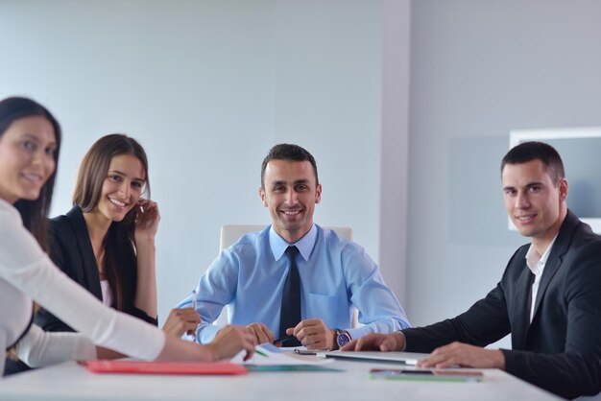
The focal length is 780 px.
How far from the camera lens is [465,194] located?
4574 mm

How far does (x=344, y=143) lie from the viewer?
4.58 meters

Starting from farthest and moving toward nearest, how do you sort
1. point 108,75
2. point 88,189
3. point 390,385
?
point 108,75, point 88,189, point 390,385

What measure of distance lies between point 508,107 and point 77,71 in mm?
2942

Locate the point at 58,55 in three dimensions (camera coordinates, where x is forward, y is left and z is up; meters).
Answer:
(5.48, 1.71, 1.03)

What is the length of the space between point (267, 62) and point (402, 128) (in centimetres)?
99

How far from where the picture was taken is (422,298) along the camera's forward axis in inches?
182

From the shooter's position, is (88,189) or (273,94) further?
(273,94)

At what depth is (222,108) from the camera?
5.05 metres

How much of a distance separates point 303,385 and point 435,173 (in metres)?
3.28

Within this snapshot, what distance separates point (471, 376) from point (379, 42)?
3.13 metres

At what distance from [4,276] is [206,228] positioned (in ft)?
11.4

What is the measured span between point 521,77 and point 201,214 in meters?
2.15

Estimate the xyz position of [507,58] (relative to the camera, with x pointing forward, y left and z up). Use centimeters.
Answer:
(450, -120, 82)

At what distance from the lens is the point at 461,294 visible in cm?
454

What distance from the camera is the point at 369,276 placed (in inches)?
114

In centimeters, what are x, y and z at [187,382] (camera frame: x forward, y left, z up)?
(145, 21, -34)

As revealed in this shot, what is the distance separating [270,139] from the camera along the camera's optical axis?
489cm

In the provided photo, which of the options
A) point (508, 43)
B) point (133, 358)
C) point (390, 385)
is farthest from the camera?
point (508, 43)

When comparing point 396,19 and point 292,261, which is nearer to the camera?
point 292,261

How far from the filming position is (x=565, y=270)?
7.25 ft

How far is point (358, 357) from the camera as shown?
198 cm

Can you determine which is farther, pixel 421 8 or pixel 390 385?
pixel 421 8
